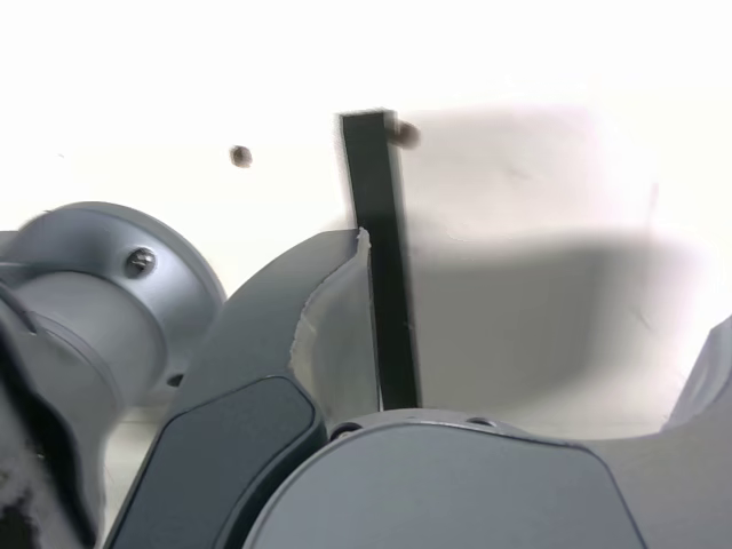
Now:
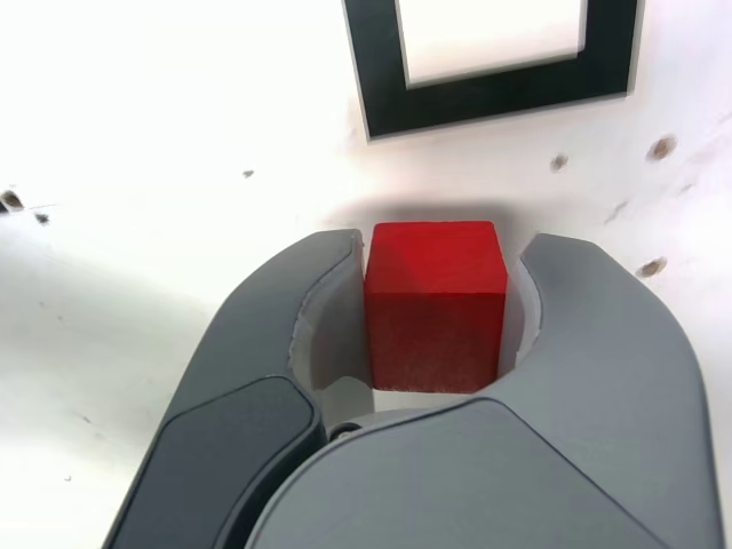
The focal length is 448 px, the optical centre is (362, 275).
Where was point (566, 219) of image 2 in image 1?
out of view
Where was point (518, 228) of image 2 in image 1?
out of view
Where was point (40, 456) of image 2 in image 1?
out of view
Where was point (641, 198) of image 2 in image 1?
out of view
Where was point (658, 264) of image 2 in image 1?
out of view
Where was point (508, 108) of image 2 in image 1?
out of view
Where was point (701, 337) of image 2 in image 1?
out of view
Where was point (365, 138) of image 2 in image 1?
out of view
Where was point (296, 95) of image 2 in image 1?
out of view
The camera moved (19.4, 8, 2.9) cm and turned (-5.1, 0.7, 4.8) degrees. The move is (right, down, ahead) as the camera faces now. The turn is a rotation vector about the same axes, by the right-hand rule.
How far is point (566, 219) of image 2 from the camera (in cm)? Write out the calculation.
Match in image 1: out of view, so can't triangulate
Depth by eye ≈ 18.7 cm
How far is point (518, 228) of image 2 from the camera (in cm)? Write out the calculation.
Match in image 1: out of view, so can't triangulate
Depth by eye ≈ 19.1 cm
